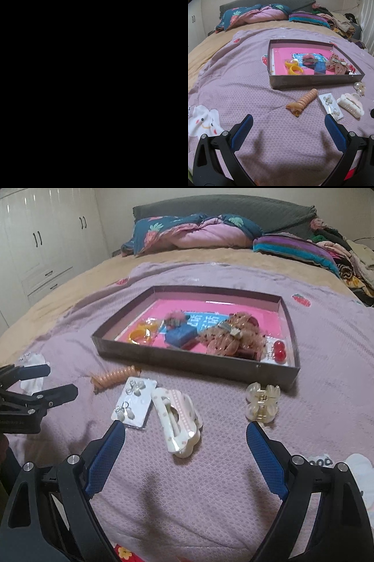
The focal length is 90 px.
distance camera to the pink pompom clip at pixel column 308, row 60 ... 0.229 meters.
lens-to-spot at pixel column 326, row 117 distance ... 0.102 meters.
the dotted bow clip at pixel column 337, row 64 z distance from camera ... 0.215 meters.
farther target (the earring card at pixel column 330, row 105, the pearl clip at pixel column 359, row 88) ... The pearl clip.
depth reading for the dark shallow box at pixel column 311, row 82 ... 0.187 meters.
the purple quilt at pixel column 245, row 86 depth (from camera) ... 0.195 meters.
